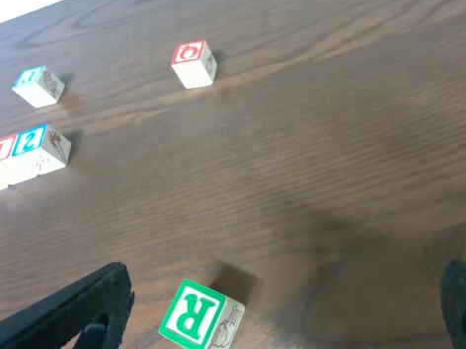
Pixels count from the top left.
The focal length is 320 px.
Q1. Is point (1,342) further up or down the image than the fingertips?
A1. down

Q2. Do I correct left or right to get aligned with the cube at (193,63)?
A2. left

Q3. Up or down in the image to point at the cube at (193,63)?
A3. up

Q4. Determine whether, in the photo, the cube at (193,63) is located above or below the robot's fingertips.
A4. above

